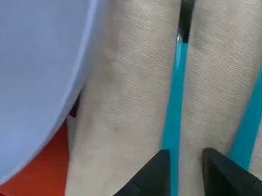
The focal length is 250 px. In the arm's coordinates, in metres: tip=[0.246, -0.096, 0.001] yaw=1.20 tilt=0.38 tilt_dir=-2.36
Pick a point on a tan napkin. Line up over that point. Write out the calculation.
Tan napkin: pixel (135, 93)
Spot straight below the gripper: (186, 157)
Offset right in the image ≈ -0.026 m
Offset up in the image ≈ 0.028 m
Image right, in the arm's axes = (cos(yaw), sin(yaw)) = (cos(1.20), sin(1.20)) = (0.362, 0.932)
Image up, in the arm's axes = (-sin(yaw), cos(yaw)) = (-0.932, 0.362)
Move = offset right · image right + offset up · image up = -0.026 · (0.362, 0.932) + 0.028 · (-0.932, 0.362) = (-0.036, -0.014) m
Target = tip + move = (0.246, -0.096) + (-0.036, -0.014) = (0.210, -0.110) m
Distance to move = √((-0.036)² + (-0.014)²) = 0.039 m
Lined up to begin with (within 0.02 m)? 0.039 ≥ 0.02, so no
